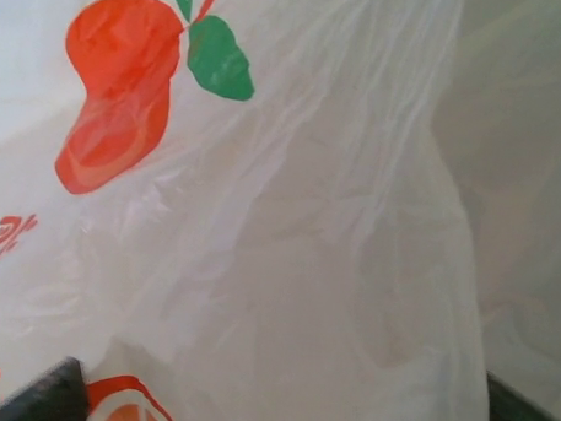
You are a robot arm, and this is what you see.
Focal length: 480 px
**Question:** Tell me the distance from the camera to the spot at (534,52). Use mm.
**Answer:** About 112 mm

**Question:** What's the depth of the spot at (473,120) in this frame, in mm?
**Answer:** About 121 mm

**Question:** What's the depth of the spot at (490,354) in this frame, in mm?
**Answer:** About 121 mm

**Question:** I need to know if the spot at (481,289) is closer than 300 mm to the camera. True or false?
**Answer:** True

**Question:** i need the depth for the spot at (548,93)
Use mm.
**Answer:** About 110 mm

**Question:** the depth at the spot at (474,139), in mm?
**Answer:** About 121 mm

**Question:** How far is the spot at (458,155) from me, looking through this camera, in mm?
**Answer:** About 123 mm

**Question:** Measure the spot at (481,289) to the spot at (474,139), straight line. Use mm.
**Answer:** About 37 mm

